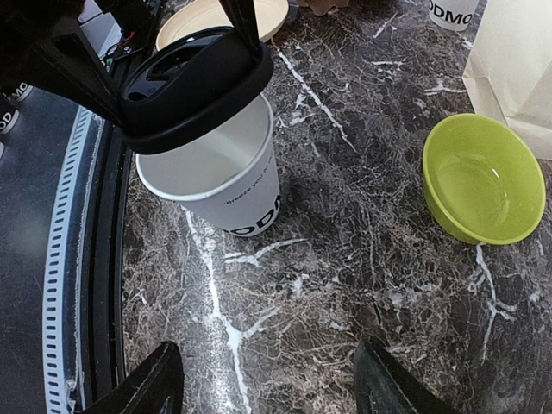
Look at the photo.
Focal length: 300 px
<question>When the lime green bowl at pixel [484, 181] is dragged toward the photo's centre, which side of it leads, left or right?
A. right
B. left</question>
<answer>B</answer>
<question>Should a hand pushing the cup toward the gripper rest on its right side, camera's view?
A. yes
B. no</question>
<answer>A</answer>
